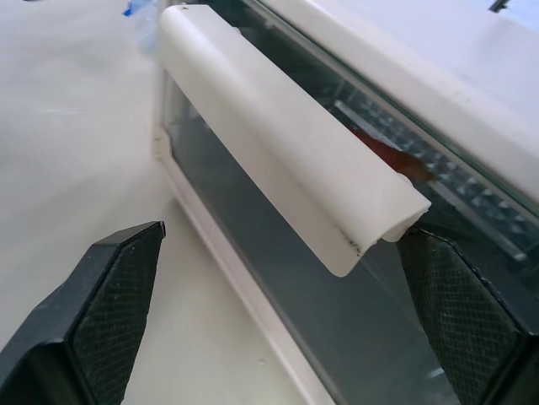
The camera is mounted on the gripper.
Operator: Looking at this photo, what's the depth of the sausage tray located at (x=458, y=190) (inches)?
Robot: around 3.6 in
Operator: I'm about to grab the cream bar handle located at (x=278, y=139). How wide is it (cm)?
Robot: around 3.1 cm
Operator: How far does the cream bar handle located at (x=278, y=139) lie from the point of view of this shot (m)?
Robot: around 0.092 m
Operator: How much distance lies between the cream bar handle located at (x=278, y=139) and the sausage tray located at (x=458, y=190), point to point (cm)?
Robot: around 5.1 cm
